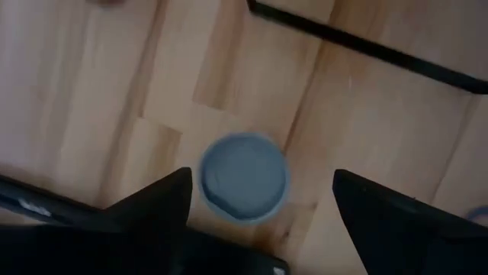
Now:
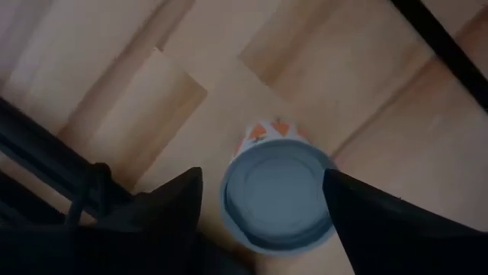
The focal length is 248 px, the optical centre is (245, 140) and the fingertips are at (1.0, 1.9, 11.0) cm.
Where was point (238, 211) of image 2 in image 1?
[218, 198]
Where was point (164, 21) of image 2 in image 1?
[137, 98]
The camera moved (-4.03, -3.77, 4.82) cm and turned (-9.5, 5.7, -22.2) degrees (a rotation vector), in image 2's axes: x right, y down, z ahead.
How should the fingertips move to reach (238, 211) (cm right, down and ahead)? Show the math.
Match in image 1: (218, 198)
Lens distortion: small
Without the rotation = (218, 198) rotated by (9.5, -5.7, 22.2) degrees = (182, 138)
Parallax in y = 138 − 211 = -73 px
Pixels from centre = 138 − 140 = -2 px
Depth = (focal length × move down − pixels from centre × move ahead) ÷ parallax = (248 × (-3.77) − (-2) × 4.82) ÷ (-73) = (-934.96 − (-9.64)) ÷ (-73) = -925.32 ÷ (-73) = 12.7 cm
Right of the camera = (x − centre x) × depth ÷ focal length = (238 − 245) × 12.7 ÷ 248 = -0.4 cm
Down from the camera = (y − centre y) × depth ÷ focal length = (211 − 140) × 12.7 ÷ 248 = 3.6 cm
Offset = (right, down, depth) − fingertips = (-0.4, 3.6, 12.7) − (1.0, 1.9, 11.0) = (-1.4, 1.7, 1.7) cm
Between the fingers? no
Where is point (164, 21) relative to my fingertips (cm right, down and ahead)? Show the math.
Match in image 1: (137, 98)
Lens distortion: small
Without the rotation = (137, 98) rotated by (9.5, -5.7, 22.2) degrees = (135, 4)
Parallax in x = 135 − 164 = -29 px
Pixels from centre = 135 − 245 = -110 px
Depth = (focal length × move right − pixels from centre × move ahead) ÷ parallax = (248 × (-4.03) − (-110) × 4.82) ÷ (-29) = (-999.44 − (-530.2)) ÷ (-29) = -469.24 ÷ (-29) = 16.2 cm
Right of the camera = (x − centre x) × depth ÷ focal length = (164 − 245) × 16.2 ÷ 248 = -5.3 cm
Down from the camera = (y − centre y) × depth ÷ focal length = (21 − 140) × 16.2 ÷ 248 = -7.8 cm
Offset = (right, down, depth) − fingertips = (-5.3, -7.8, 16.2) − (1.0, 1.9, 11.0) = (-6.3, -9.7, 5.2) cm
Between the fingers? no
